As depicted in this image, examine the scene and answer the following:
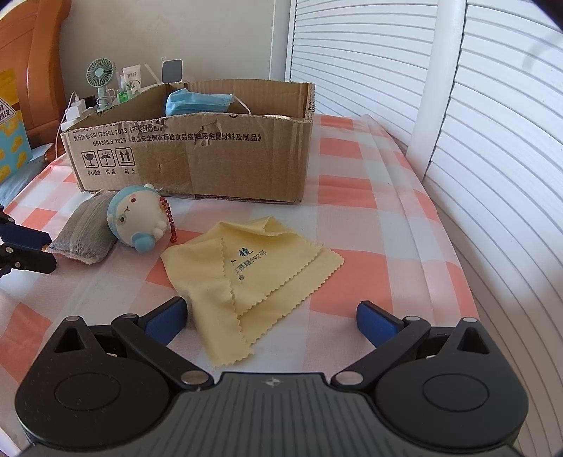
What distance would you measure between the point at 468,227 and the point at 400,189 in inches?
4.77

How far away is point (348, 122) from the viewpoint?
416mm

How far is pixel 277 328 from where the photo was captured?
142 mm

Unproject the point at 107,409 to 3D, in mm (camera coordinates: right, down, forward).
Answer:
(-34, 35, 38)

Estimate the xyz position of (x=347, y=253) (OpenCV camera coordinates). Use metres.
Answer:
(0.055, 0.009, 0.186)

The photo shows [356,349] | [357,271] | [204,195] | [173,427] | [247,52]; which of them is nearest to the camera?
[173,427]

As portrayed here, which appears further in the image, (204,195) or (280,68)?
(280,68)

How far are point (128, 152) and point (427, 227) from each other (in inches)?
11.16

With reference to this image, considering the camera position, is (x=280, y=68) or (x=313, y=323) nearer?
(x=313, y=323)

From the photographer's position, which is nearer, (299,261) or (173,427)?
(173,427)

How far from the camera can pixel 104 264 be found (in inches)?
6.72

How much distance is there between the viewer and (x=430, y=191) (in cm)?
33.0

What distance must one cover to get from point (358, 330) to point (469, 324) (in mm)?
75

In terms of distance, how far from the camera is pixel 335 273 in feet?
0.567

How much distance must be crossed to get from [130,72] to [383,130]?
0.679 metres

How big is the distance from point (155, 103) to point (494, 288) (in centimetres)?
56.0

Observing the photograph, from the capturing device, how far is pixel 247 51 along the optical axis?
816 millimetres

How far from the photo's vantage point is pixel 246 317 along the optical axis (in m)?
0.146

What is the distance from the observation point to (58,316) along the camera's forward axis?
13.3 centimetres

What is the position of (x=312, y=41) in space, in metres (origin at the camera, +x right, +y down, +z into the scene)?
(0.125, -0.622, 0.633)

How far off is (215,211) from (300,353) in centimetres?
14.2

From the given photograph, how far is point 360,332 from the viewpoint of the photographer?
139mm

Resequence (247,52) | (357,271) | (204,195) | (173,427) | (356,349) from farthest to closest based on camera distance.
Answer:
1. (247,52)
2. (204,195)
3. (357,271)
4. (356,349)
5. (173,427)
